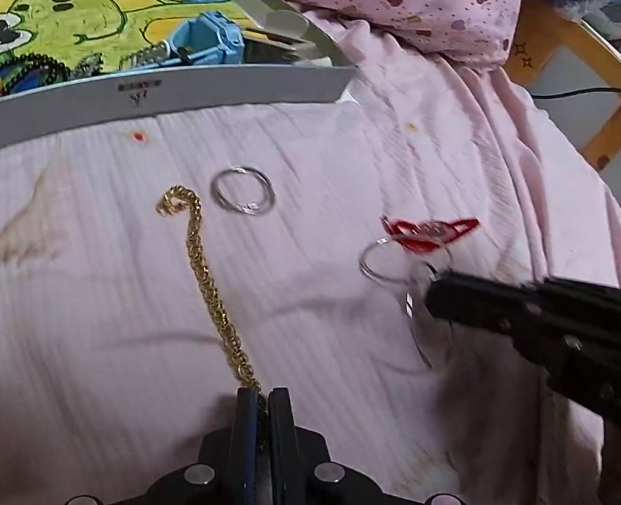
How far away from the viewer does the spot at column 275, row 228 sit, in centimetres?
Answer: 17 centimetres
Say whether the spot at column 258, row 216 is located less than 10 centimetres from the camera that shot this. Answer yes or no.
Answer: no
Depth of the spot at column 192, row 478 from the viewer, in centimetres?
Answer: 7 centimetres
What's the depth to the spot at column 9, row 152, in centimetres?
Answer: 14 centimetres
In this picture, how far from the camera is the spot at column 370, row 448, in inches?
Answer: 5 inches
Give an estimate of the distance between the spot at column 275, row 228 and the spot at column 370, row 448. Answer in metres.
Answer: 0.10 metres
